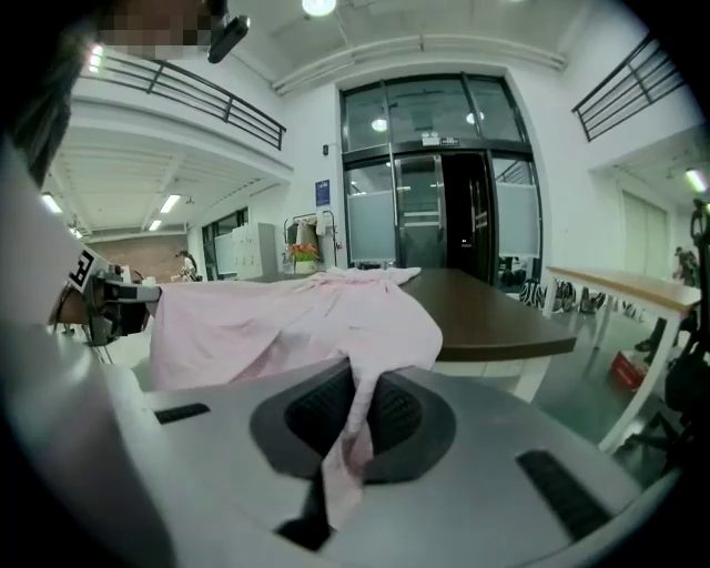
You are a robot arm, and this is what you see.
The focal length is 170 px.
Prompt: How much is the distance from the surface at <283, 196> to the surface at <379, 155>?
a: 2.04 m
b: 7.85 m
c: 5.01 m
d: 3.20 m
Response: a

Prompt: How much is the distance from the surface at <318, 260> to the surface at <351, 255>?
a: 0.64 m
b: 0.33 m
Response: a

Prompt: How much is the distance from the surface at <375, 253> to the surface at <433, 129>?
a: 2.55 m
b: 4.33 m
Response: a

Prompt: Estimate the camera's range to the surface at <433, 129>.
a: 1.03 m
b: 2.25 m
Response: b

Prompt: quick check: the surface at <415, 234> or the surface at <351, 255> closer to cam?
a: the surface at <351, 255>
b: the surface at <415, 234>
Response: b

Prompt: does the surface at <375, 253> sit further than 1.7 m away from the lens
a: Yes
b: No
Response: a

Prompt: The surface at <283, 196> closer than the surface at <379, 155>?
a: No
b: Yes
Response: a

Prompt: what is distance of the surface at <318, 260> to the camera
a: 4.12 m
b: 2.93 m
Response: b

